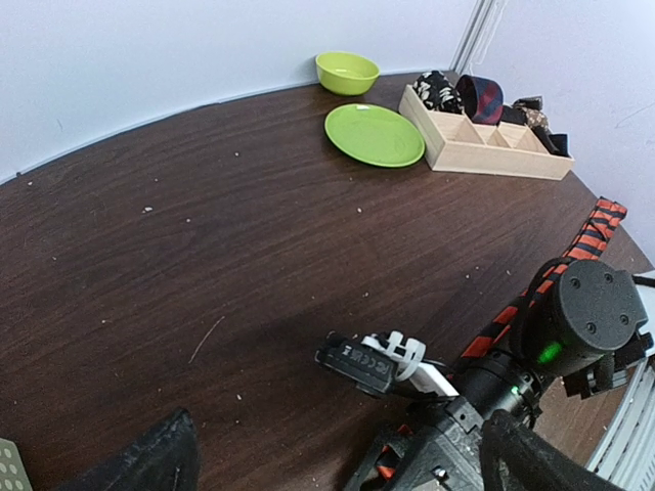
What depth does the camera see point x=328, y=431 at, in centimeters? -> about 26.9 cm
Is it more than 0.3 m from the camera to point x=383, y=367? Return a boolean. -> false
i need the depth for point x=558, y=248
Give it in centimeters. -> about 45.3 cm
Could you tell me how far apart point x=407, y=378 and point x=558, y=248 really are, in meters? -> about 0.390 m
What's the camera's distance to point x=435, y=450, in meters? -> about 0.147 m
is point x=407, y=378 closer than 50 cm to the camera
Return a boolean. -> true
